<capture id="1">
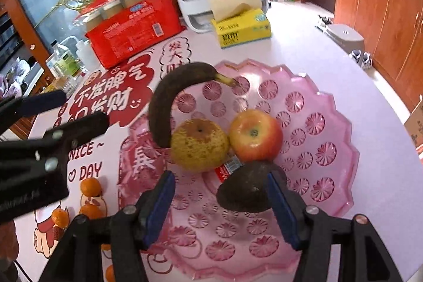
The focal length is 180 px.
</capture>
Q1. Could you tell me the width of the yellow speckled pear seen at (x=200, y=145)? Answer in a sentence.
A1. From the image, the width of the yellow speckled pear seen at (x=200, y=145) is estimated at 2.7in.

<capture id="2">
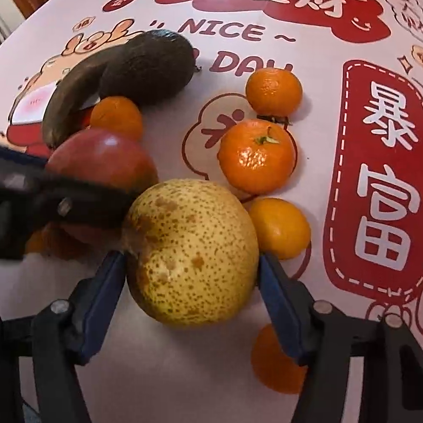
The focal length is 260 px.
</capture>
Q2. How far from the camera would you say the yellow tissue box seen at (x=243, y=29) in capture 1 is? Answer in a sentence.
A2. The z-distance from the camera to the yellow tissue box seen at (x=243, y=29) in capture 1 is 14.8in.

